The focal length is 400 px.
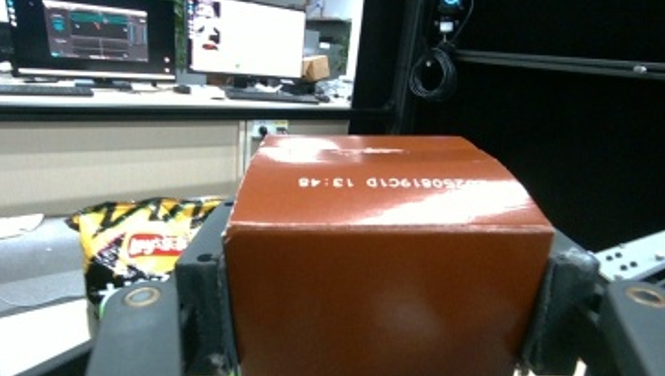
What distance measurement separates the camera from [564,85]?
1.151 metres

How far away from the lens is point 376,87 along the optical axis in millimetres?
1524

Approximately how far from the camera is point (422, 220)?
0.069 m

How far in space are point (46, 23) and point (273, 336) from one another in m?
1.965

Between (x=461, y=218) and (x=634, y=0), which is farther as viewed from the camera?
(x=634, y=0)

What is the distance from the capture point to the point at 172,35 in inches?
70.45

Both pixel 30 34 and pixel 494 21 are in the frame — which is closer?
pixel 494 21

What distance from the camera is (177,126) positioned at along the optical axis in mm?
1546

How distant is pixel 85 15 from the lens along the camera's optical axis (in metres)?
1.604

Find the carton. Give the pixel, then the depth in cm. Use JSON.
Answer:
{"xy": [385, 275], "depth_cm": 7.1}

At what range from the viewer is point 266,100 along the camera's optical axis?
181.5 centimetres

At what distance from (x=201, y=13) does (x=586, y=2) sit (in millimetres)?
1469

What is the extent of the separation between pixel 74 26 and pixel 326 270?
196.4 centimetres

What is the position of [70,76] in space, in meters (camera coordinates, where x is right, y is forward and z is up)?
(-1.094, 1.664, 0.466)

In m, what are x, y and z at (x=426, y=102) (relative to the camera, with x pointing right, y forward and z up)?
(0.354, 1.509, 0.322)

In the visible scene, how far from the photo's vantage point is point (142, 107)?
105.6 cm

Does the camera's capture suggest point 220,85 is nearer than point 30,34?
No

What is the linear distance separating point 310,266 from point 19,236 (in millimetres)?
2298
